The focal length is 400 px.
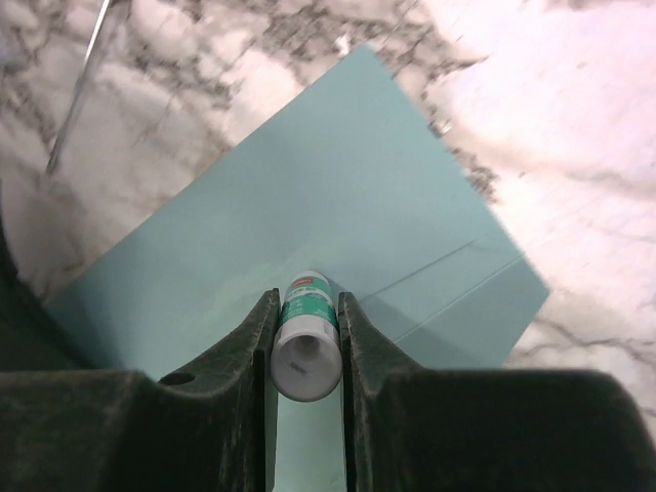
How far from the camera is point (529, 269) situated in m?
0.166

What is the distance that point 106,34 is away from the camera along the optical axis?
0.609 feet

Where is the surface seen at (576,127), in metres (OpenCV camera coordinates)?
(0.099, -0.049, 0.160)

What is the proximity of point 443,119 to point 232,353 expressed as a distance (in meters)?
0.129

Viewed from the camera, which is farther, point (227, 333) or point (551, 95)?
point (227, 333)

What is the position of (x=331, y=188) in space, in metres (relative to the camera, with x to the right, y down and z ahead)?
(0.000, -0.026, 0.174)

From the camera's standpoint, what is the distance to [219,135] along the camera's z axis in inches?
7.11

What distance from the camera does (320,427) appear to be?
0.596 feet

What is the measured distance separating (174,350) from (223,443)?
0.138 m

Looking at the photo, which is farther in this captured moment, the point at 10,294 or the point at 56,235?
the point at 56,235

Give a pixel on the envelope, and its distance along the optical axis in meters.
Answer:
[359, 195], 0.173 meters

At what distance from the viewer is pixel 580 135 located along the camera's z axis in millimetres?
160

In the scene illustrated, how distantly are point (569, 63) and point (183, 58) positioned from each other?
16.4cm

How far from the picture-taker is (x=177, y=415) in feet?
0.153

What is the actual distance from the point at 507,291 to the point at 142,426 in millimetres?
156

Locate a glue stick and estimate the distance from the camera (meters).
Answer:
(305, 343), 0.106 meters

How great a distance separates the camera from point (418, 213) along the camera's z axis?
0.170 meters

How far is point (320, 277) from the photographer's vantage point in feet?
0.535

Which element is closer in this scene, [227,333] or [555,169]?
[555,169]
